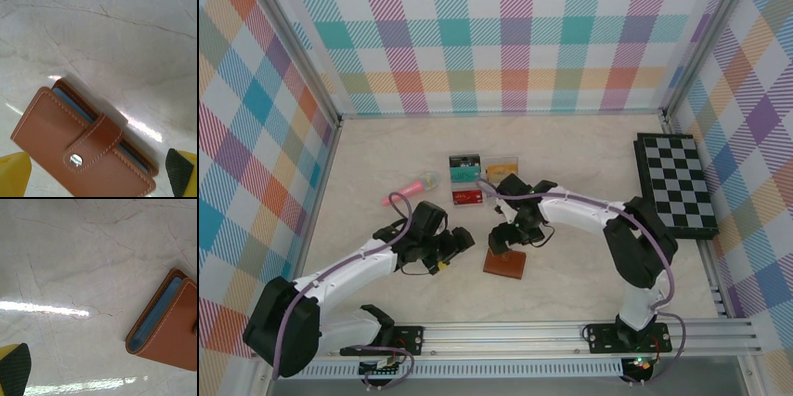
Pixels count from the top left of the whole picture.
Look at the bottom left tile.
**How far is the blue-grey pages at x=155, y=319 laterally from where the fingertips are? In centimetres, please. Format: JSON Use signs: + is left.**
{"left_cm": -2.9}

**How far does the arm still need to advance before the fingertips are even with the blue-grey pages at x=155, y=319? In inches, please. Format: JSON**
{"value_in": 2.6}

